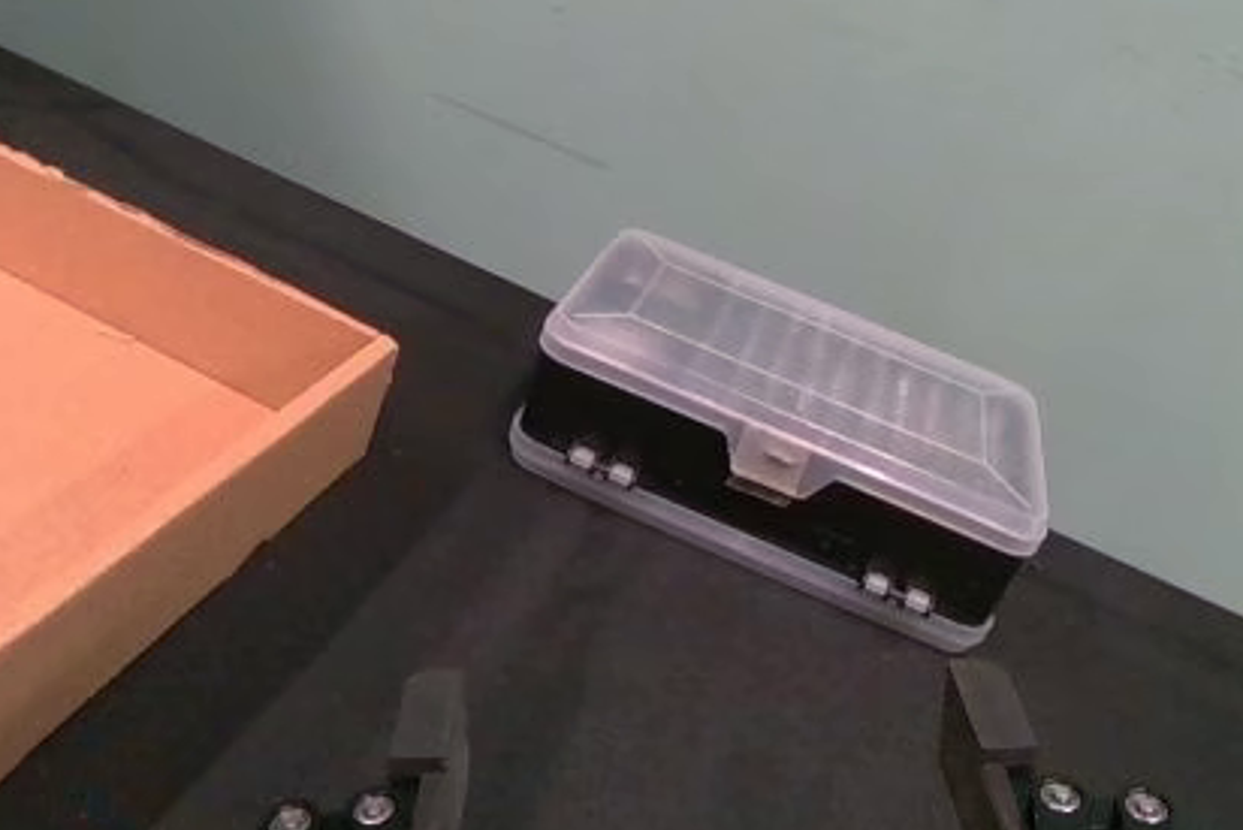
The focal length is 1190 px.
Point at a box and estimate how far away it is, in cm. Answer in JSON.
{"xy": [776, 430], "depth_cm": 34.2}
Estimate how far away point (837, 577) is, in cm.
35.4
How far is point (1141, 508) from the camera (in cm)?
68.7
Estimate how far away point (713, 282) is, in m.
0.398
